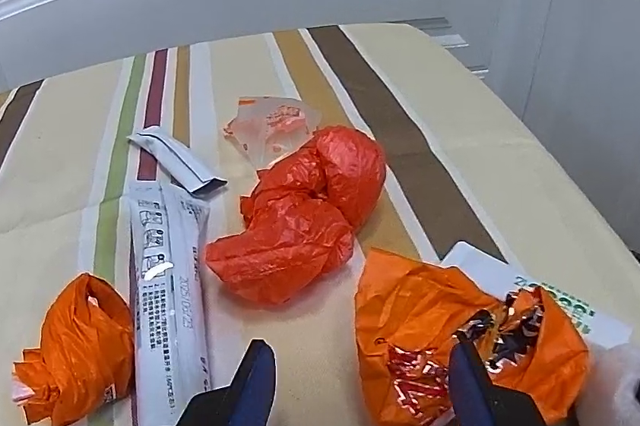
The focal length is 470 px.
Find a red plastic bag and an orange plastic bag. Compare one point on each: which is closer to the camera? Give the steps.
Red plastic bag: at (305, 207), depth ≈ 18.2 cm
Orange plastic bag: at (80, 364), depth ≈ 13.3 cm
Compare the depths: 13.3 < 18.2
Closer to the camera: orange plastic bag
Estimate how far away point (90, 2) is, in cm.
40.2
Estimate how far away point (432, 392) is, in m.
0.128
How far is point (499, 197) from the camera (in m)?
0.243
